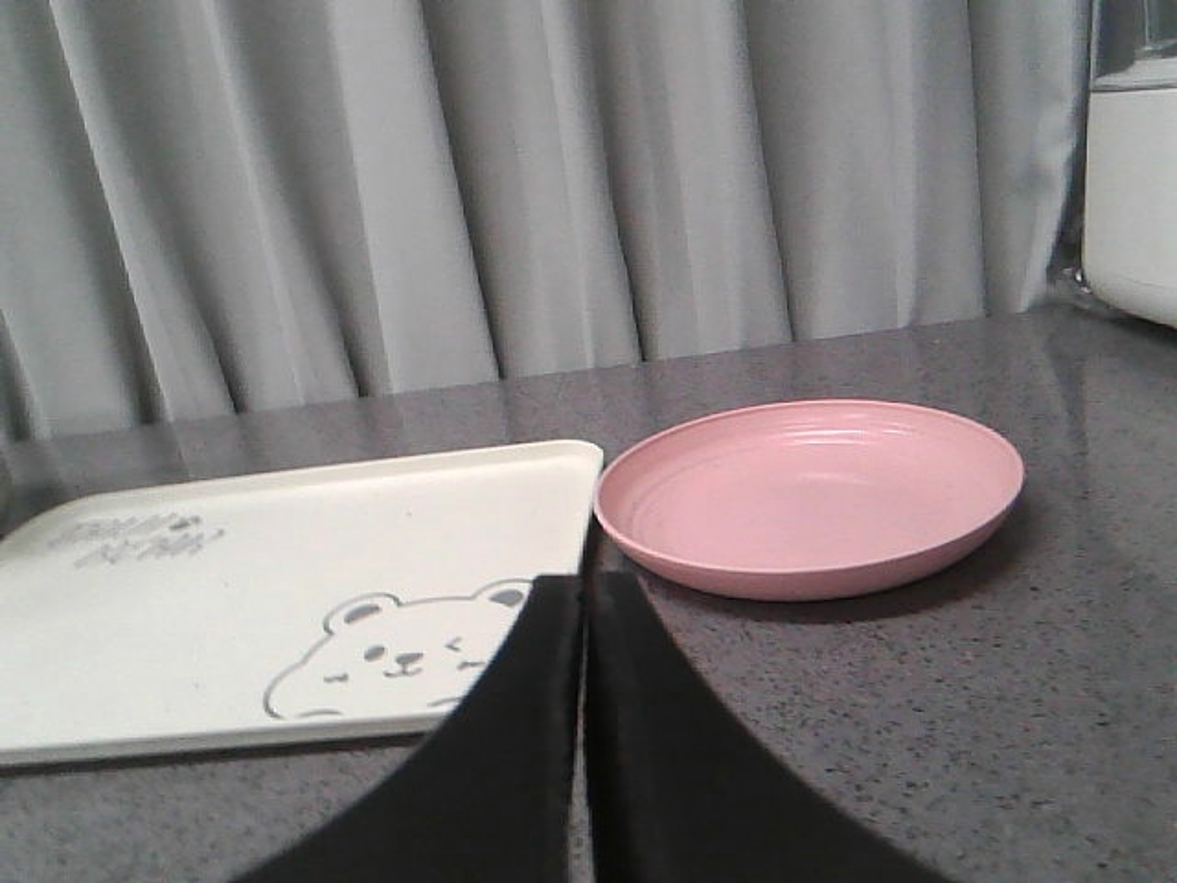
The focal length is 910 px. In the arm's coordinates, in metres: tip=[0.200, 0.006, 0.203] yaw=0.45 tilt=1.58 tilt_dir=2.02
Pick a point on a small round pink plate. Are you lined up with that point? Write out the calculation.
Small round pink plate: at (828, 497)
Spot straight below the gripper: below the image
Gap right in the image ≈ 0.103 m
Gap up in the image ≈ 0.310 m
Image right, in the arm's axes = (cos(yaw), sin(yaw)) = (cos(0.45), sin(0.45)) = (0.900, 0.435)
Image up, in the arm's axes = (-sin(yaw), cos(yaw)) = (-0.435, 0.900)
Move = gap right · image right + gap up · image up = 0.103 · (0.900, 0.435) + 0.310 · (-0.435, 0.900) = (-0.042, 0.324) m
Target = tip + move = (0.200, 0.006) + (-0.042, 0.324) = (0.158, 0.330) m
Length of the move = √((-0.042)² + 0.324²) = 0.327 m
Lined up (within 0.02 m)? 0.327 ≥ 0.02, so no
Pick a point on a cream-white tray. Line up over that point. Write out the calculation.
Cream-white tray: at (333, 602)
Spot straight below the gripper: below the image
Gap right in the image ≈ -0.143 m
Gap up in the image ≈ 0.280 m
Image right, in the arm's axes = (cos(yaw), sin(yaw)) = (cos(0.45), sin(0.45)) = (0.900, 0.435)
Image up, in the arm's axes = (-sin(yaw), cos(yaw)) = (-0.435, 0.900)
Move = gap right · image right + gap up · image up = -0.143 · (0.900, 0.435) + 0.280 · (-0.435, 0.900) = (-0.251, 0.190) m
Target = tip + move = (0.200, 0.006) + (-0.251, 0.190) = (-0.051, 0.196) m
Length of the move = √((-0.251)² + 0.190²) = 0.315 m
Lined up to begin with (within 0.02 m)? 0.315 ≥ 0.02, so no
